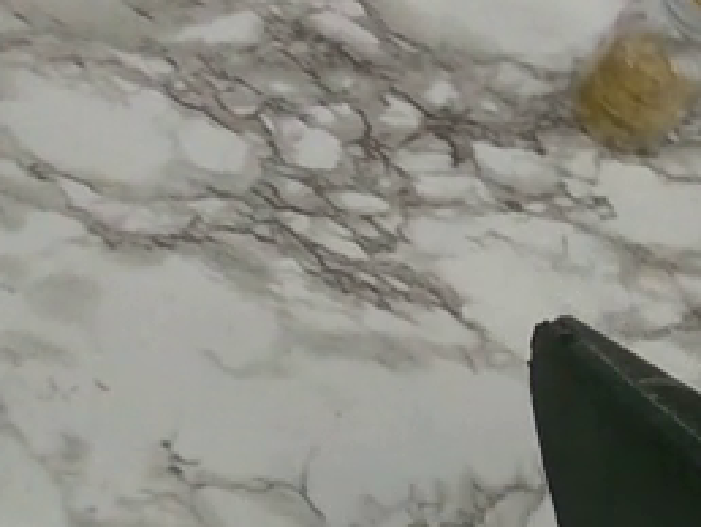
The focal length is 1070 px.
Give me the range from the camera to the spot at column 58, row 264. Report lengths in inches. No need to be exact. Spell it out. -> Sixteen inches
Are the camera and the spot at column 289, row 517 separated by more than 40 inches? Write 1 for yes and 0 for no. -> 0
depth of the spot at column 158, row 351
Report lengths in inches. No need to be exact. Spell it out. -> Sixteen inches
Could you estimate how far the spot at column 365, row 229 is from the camera? Report lengths in inches. No need to be exact. Spell it out. -> Eighteen inches
what depth is the spot at column 308, row 297 at
Report lengths in inches. No need to be exact. Spell it out. -> Seventeen inches
what is distance of the spot at column 335, row 210 to the camera
Report lengths in inches. No need to be exact. Spell it out. -> Eighteen inches
the depth at the spot at column 436, row 213? Report lengths in inches. No need to be exact. Spell it out. -> Eighteen inches
